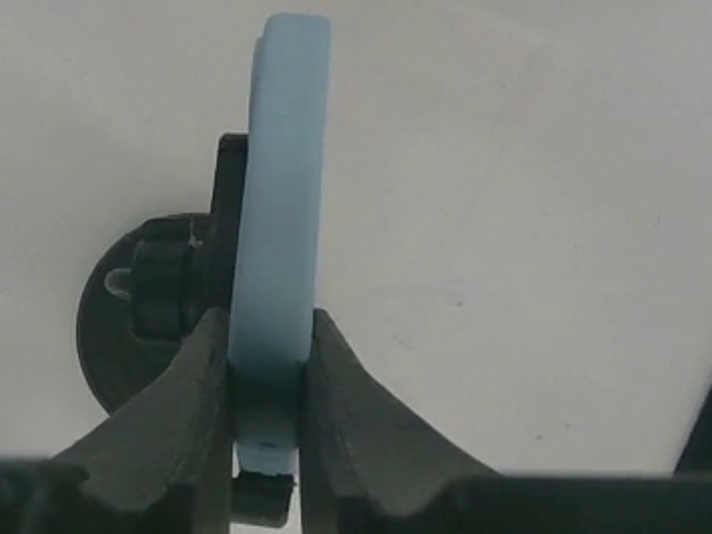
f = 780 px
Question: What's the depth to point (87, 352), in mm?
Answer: Estimated at 358 mm.

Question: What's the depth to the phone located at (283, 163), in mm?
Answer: Estimated at 124 mm.

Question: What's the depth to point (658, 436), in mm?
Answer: Estimated at 426 mm.

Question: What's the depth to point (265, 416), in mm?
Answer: Estimated at 121 mm.

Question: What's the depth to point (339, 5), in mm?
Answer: Estimated at 425 mm.

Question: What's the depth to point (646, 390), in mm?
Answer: Estimated at 429 mm.

